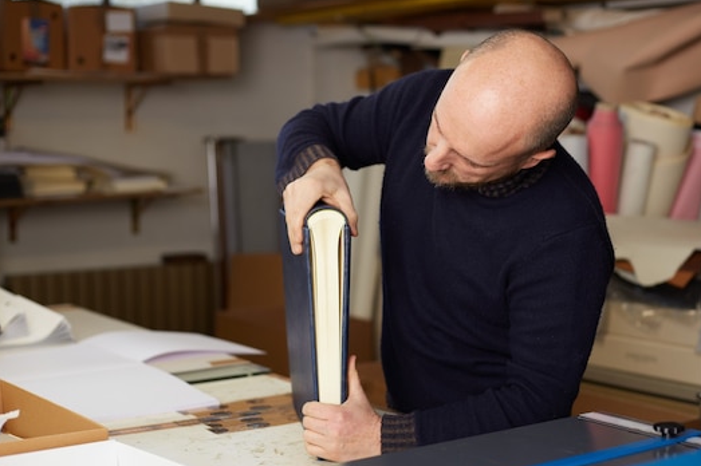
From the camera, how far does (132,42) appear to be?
5.23 metres

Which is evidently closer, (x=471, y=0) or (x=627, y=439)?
(x=627, y=439)

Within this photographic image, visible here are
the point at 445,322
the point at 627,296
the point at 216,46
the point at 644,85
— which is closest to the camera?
the point at 445,322

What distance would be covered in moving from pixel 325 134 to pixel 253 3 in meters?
4.18

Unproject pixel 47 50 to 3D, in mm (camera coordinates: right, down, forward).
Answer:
(-1341, -810, 5014)

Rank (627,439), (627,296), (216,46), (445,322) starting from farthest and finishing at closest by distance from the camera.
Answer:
(216,46) → (627,296) → (445,322) → (627,439)

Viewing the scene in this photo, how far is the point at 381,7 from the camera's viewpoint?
5159mm

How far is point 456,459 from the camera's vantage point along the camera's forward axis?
4.27ft

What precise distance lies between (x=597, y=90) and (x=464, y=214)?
2.51 m

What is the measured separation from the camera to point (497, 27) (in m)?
5.08

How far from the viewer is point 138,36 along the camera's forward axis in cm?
536

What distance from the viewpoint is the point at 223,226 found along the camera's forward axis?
19.4 feet

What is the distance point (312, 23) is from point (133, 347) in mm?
3775

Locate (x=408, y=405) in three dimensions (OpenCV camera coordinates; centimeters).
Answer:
(11, 33, 217)

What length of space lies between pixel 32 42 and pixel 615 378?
116 inches

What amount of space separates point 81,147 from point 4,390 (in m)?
3.86

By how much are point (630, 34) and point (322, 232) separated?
2.88m

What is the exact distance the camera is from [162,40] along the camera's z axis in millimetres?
5264

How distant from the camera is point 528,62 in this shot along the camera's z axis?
1.66 m

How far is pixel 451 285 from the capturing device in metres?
1.99

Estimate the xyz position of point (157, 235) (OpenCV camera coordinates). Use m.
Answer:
(-1.00, 0.01, 5.86)

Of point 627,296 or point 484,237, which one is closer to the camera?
point 484,237

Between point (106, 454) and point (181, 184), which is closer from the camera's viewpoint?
point (106, 454)
